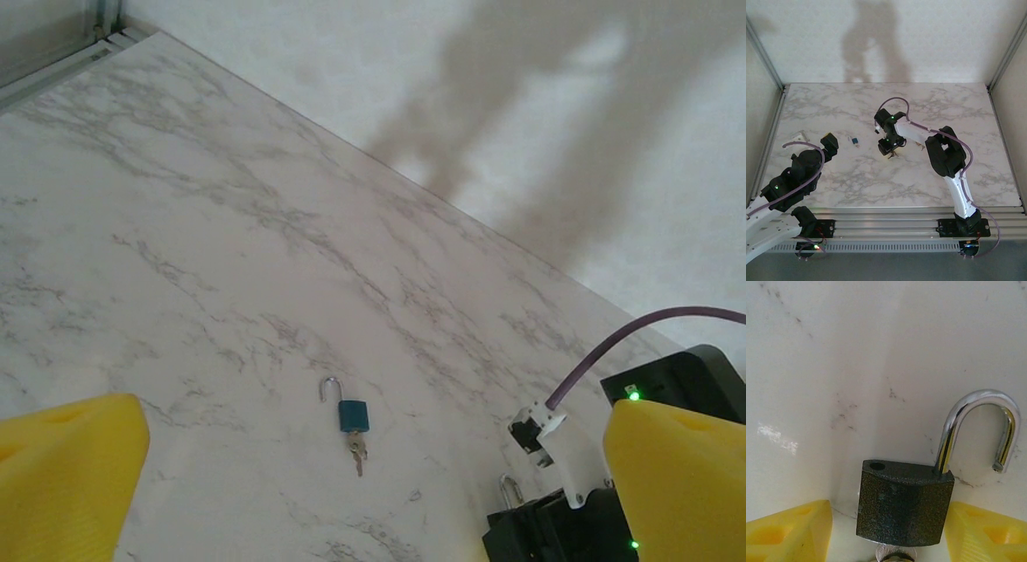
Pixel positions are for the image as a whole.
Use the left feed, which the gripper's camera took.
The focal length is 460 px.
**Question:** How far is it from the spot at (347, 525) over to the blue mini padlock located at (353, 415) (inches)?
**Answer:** around 3.3 inches

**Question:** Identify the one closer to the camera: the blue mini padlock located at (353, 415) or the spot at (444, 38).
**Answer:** the blue mini padlock located at (353, 415)

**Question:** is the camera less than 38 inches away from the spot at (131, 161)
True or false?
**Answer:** true

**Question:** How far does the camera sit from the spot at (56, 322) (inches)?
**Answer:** around 12.8 inches

